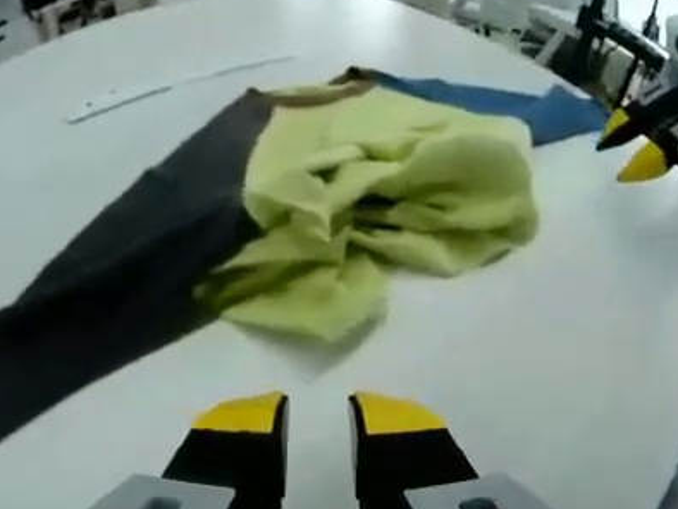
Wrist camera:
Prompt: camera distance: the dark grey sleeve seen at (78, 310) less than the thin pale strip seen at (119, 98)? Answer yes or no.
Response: Yes

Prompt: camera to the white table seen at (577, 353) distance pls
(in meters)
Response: 0.18 meters

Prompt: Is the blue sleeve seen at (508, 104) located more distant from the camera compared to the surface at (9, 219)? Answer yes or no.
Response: Yes

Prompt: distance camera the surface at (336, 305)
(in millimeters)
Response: 176 millimeters

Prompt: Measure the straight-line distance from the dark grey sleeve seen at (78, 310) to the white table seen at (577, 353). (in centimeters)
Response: 29 centimeters

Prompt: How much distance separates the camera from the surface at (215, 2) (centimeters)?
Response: 65 centimeters

